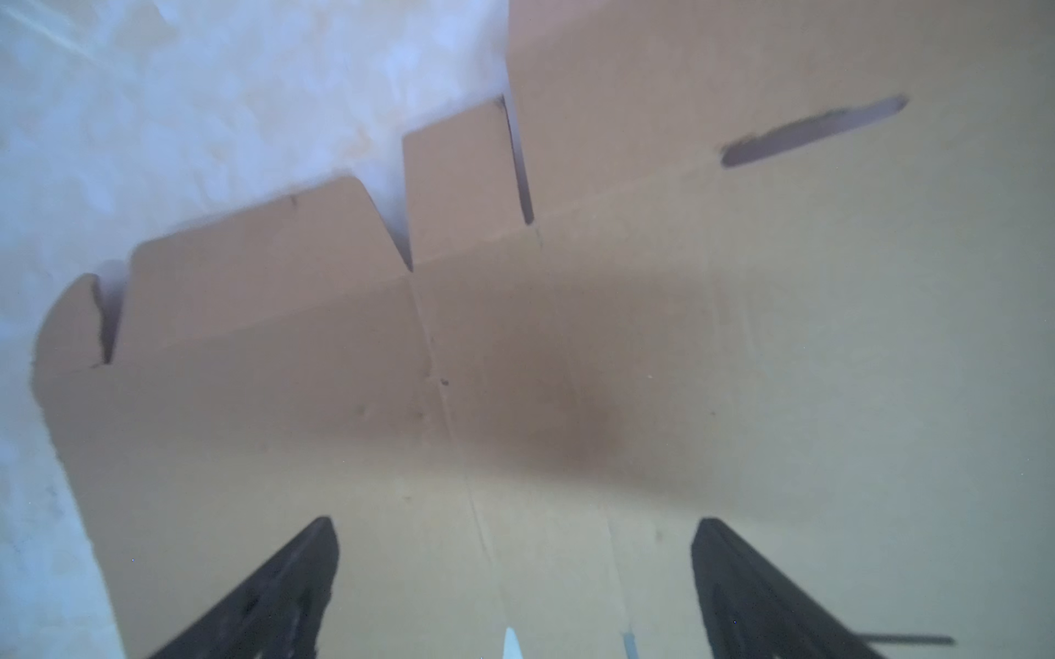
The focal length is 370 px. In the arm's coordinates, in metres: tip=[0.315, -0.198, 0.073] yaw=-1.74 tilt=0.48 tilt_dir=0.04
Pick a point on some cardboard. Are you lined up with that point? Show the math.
Cardboard: pixel (760, 344)
Going straight down, the gripper lands at: (527, 453)
Error right in the image: about 0.091 m
Error up in the image: about 0.045 m
Image right, in the arm's axes = (cos(yaw), sin(yaw)) = (cos(-1.74), sin(-1.74)) = (-0.168, -0.986)
Image up, in the arm's axes = (-sin(yaw), cos(yaw)) = (0.986, -0.168)
Move = error right * image right + error up * image up = 0.091 * (-0.168, -0.986) + 0.045 * (0.986, -0.168) = (0.029, -0.097) m
Goal = tip + move = (0.315, -0.198) + (0.029, -0.097) = (0.344, -0.295) m
Distance to move = sqrt(0.029^2 + (-0.097)^2) = 0.101 m
Lined up (within 0.02 m)? 0.101 >= 0.02, so no
